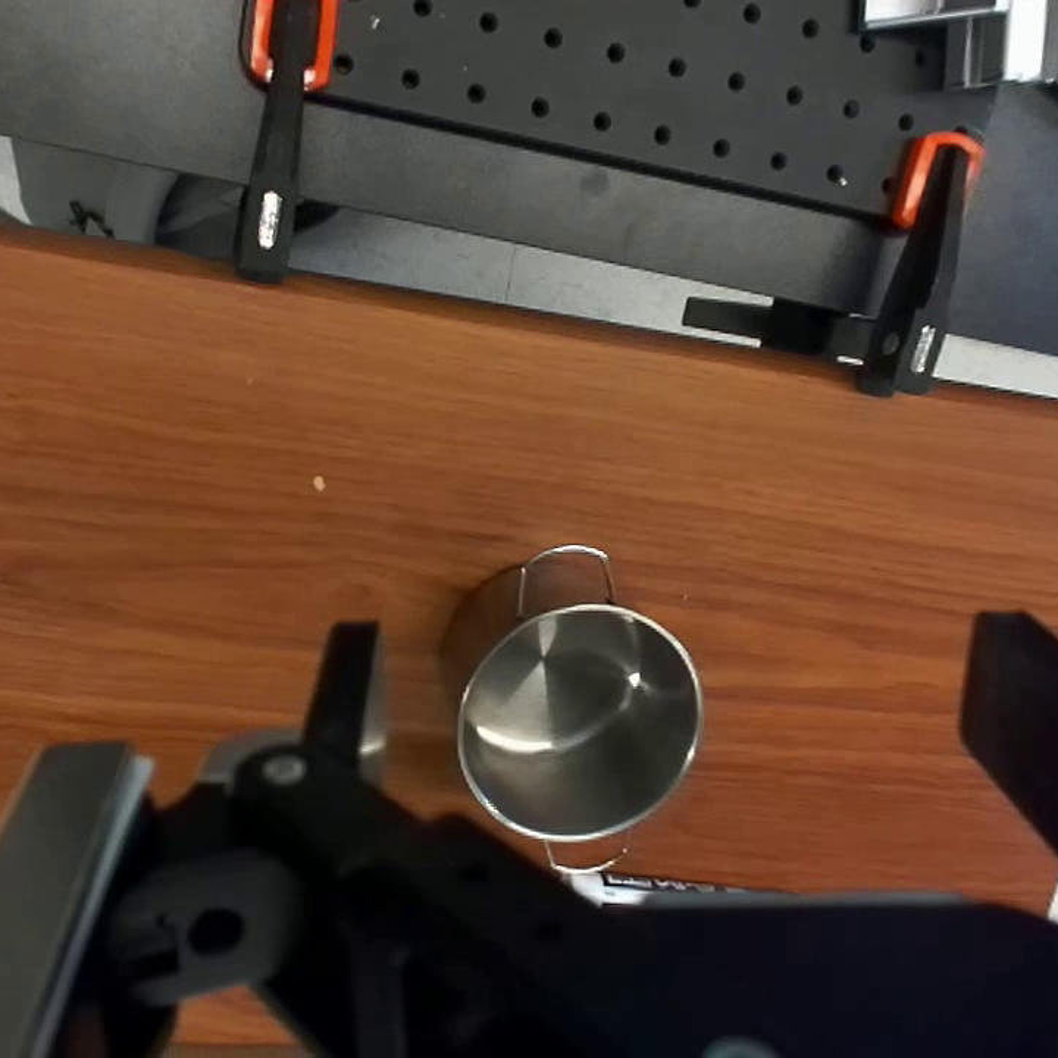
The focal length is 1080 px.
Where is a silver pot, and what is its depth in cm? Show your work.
Location: (573, 681)
Endpoints: (471, 592), (652, 810)
Span in pixels = √((652 − 471)² + (810 − 592)²) = 283 px
Real span ≈ 11.5 cm
Distance = focal length × real span / span in pixels = 1080 × 11.5 / 283 = 43.9 cm
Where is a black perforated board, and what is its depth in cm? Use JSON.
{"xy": [731, 93], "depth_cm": 43.5}
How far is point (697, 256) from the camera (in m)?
0.463
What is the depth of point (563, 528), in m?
0.462
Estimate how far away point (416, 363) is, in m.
0.432
